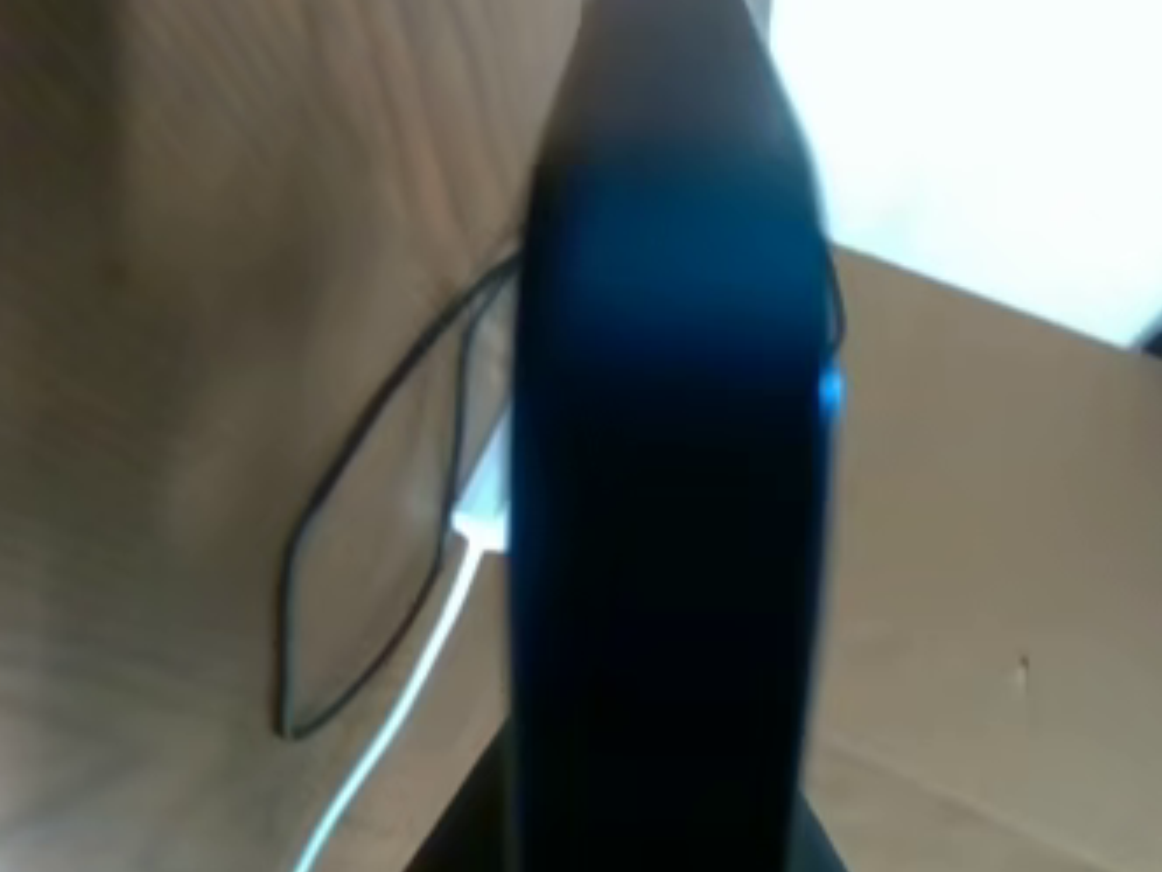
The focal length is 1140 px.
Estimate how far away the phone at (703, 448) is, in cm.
5.0
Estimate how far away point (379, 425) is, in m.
0.426
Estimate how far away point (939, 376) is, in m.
1.023
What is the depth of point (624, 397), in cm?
4.8
